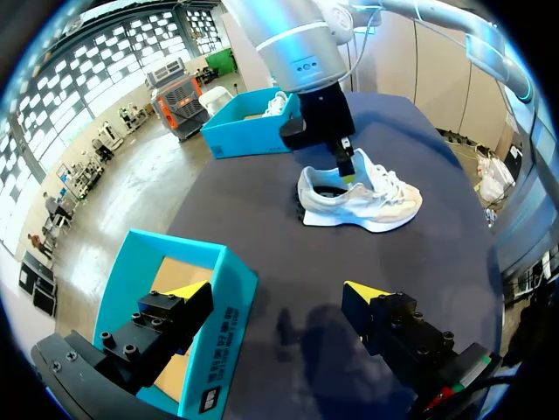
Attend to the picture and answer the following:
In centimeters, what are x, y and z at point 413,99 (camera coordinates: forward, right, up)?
(144.0, 163.5, 138.6)

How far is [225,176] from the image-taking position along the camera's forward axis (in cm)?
58.6

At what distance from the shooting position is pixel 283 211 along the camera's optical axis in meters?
0.448

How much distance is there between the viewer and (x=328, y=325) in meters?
0.276

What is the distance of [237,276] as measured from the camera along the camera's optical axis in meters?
0.279

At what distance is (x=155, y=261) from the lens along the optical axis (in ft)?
1.338

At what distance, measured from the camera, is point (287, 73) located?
0.169 metres

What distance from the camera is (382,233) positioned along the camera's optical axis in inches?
13.94

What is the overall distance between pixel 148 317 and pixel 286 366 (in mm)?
299

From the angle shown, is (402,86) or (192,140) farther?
(192,140)

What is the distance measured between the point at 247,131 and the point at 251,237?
339 millimetres

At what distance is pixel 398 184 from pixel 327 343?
0.333 metres

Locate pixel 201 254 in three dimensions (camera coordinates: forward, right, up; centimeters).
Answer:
(30.2, -13.5, -7.0)

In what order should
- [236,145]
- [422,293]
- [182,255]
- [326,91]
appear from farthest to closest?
[236,145], [182,255], [422,293], [326,91]

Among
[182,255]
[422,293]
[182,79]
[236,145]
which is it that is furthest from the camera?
[182,79]

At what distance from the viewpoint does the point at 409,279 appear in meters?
0.280

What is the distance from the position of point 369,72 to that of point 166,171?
10.246 feet

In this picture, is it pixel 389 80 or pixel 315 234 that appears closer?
pixel 315 234

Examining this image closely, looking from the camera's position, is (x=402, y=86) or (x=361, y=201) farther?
(x=402, y=86)

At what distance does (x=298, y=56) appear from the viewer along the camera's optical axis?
14.7cm

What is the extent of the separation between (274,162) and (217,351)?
52.4 centimetres

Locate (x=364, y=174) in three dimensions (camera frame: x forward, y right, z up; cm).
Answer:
(31.6, 16.4, 7.5)

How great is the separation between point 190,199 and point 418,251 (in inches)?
25.81
